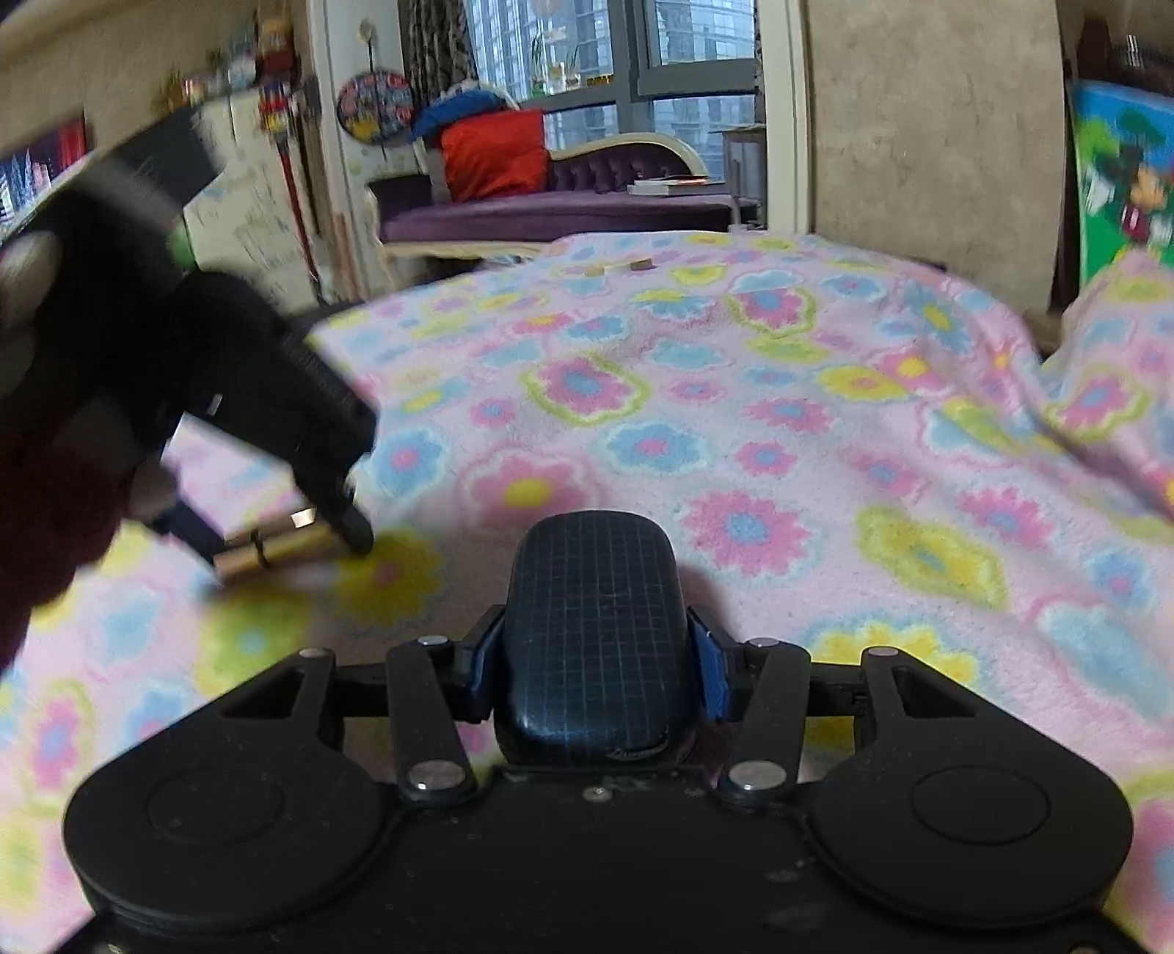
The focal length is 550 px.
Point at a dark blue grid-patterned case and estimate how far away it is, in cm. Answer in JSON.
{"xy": [601, 671], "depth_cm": 10.1}
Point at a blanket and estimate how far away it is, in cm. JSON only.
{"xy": [853, 448], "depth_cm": 22.7}
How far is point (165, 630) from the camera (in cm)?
18.5
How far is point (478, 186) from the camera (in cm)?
185.7
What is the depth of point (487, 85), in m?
1.824
